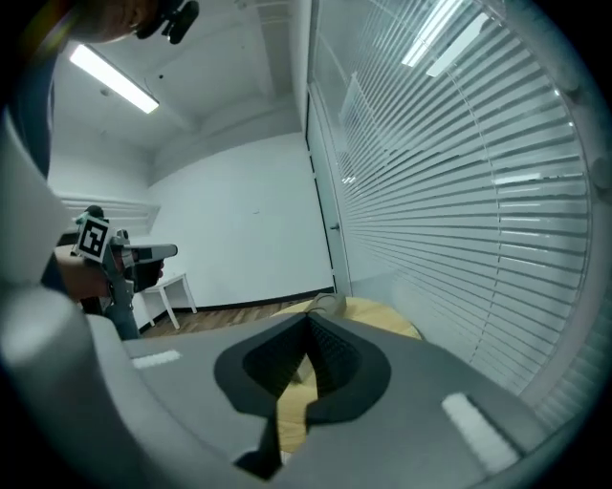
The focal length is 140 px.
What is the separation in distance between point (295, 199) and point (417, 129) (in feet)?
5.779

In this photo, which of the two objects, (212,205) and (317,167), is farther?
(212,205)

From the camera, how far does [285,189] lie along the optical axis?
1.902 metres

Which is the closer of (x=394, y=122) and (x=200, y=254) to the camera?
(x=394, y=122)

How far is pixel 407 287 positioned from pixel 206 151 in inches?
115.35

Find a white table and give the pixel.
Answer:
(171, 308)

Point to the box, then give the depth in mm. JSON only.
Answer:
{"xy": [325, 305], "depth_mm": 501}

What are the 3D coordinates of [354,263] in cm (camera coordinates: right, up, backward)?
(31.8, -13.5, -94.8)

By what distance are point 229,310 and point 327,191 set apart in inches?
88.16

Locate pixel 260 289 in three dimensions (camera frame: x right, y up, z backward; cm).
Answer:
(-70.5, -70.7, -206.9)

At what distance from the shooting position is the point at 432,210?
28.1 centimetres

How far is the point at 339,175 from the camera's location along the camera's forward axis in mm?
873

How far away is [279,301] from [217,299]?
1.059m

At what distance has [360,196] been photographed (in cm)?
66.6

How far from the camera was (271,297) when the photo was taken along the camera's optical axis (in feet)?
6.851

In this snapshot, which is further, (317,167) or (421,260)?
(317,167)

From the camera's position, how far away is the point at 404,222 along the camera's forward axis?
40.0cm

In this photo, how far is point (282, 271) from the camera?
2046 millimetres

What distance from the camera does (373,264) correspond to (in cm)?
67.0
